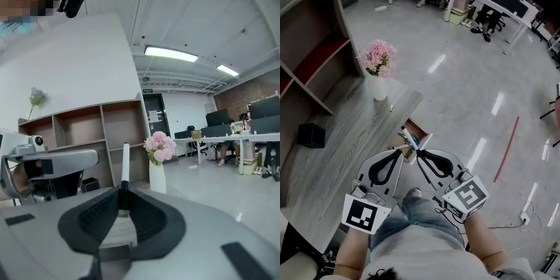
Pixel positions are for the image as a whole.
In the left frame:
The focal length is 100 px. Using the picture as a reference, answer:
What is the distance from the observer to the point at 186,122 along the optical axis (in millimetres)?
3758

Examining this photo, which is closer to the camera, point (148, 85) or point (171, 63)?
point (171, 63)

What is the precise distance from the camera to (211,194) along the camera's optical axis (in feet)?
4.024

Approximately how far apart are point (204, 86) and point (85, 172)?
16.667ft

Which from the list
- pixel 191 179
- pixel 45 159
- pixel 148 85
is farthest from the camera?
pixel 148 85

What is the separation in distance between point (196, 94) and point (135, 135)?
469.2cm

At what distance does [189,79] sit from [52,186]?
3922mm

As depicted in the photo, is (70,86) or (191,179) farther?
(191,179)

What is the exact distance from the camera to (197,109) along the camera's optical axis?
3.929 metres

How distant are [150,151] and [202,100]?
5068 millimetres

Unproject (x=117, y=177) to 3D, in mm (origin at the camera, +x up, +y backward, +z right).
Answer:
(-268, -652, -157)

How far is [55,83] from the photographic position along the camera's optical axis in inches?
21.43

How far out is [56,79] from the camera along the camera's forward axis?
1.791ft

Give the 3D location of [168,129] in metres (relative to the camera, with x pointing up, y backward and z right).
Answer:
(0.405, -3.576, 1.077)

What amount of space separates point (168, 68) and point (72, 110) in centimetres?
293.3

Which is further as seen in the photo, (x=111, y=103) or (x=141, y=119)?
(x=141, y=119)

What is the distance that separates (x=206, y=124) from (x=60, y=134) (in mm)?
4995

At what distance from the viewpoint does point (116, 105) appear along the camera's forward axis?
576 mm

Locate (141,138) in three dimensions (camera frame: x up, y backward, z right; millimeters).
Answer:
(14, -693, 9)

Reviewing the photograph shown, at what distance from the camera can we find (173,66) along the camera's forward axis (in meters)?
2.305

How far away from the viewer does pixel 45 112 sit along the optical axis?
0.529 meters

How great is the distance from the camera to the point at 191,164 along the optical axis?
8.780ft

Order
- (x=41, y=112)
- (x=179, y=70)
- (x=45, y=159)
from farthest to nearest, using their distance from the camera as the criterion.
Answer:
1. (x=179, y=70)
2. (x=41, y=112)
3. (x=45, y=159)
